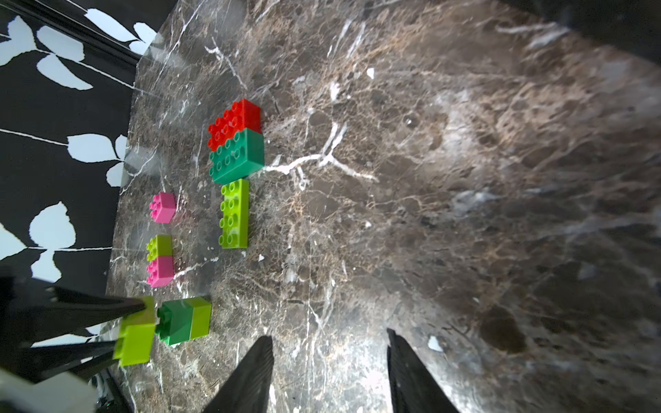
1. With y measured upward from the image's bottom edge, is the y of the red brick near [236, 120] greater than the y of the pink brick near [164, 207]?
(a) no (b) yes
b
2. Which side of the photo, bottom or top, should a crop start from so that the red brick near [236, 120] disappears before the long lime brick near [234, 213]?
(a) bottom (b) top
b
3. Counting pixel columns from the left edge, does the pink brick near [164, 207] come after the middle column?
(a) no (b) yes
a
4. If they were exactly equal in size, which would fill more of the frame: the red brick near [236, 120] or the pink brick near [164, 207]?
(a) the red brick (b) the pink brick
a
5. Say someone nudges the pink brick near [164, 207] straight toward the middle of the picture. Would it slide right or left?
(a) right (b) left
a
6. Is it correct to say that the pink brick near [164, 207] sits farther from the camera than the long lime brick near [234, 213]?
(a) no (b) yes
b
